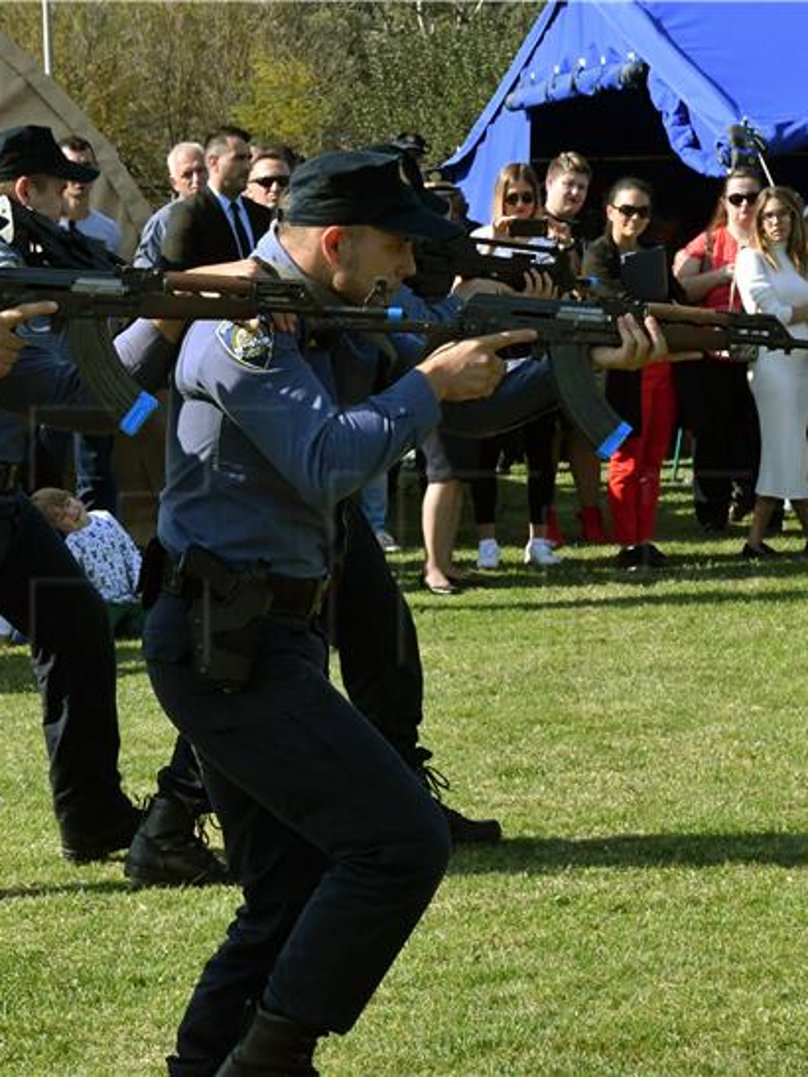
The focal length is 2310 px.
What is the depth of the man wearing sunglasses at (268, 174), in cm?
1160.2
